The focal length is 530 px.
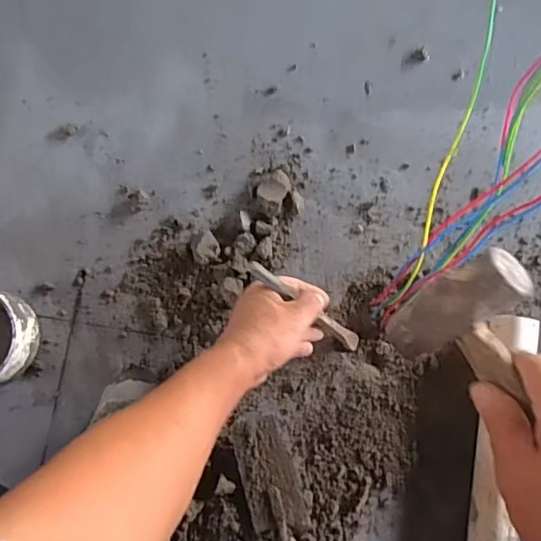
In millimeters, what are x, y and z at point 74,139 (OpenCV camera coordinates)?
(-249, -167, 662)

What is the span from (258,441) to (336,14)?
553mm

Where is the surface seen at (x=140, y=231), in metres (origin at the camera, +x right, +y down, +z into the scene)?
(-0.161, -0.049, 0.646)

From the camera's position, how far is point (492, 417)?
1.130 feet

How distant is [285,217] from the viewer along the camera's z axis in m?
0.651

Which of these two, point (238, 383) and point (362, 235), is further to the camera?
point (362, 235)

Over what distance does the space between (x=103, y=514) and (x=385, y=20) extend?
0.672 meters

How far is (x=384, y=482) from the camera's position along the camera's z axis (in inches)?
23.96

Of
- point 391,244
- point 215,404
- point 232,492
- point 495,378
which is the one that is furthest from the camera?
point 391,244

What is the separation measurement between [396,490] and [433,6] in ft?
2.034

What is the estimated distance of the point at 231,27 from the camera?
69.9 cm

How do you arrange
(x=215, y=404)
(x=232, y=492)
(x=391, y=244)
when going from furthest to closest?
(x=391, y=244)
(x=232, y=492)
(x=215, y=404)

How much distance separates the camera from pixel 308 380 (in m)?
0.626

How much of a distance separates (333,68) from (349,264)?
0.859 feet

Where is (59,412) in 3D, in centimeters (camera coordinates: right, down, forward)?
(-24.7, 16.6, 61.1)

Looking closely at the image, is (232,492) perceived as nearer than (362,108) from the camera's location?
Yes

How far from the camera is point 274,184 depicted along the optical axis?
0.641m

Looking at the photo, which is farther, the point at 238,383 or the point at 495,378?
the point at 238,383

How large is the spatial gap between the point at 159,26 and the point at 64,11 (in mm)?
133

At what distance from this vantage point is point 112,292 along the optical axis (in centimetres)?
63.3

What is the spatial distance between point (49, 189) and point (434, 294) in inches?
19.54

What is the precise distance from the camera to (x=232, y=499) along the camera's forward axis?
58.5 cm

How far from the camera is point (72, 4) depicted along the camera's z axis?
0.705m
